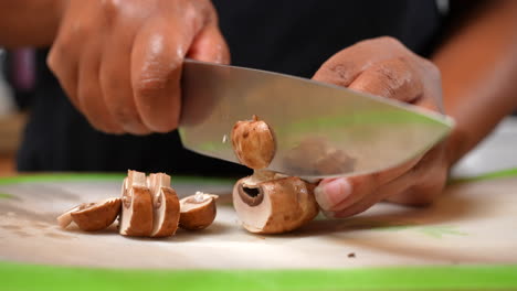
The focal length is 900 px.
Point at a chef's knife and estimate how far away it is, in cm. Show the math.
Pixel: (303, 121)
Opposite edges: (183, 101), (438, 141)
Apparent span = sqrt((438 - 183)^2 + (141 - 101)^2) = 258 px
Real span ≈ 17.0 cm
Distance from the camera = focal length * real span / apparent span = 900 * 17.0 / 258 = 59.3 cm
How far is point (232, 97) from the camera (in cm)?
65.5
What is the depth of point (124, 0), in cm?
69.6
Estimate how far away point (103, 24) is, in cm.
70.5
